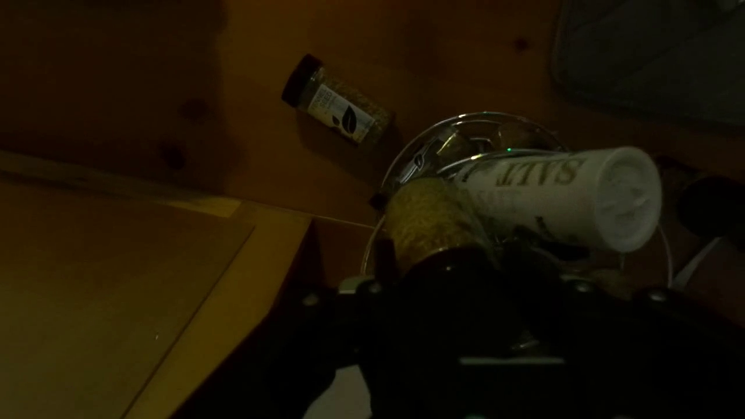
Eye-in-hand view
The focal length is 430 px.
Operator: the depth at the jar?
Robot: About 13.7 inches
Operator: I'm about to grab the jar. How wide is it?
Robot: About 1.5 inches
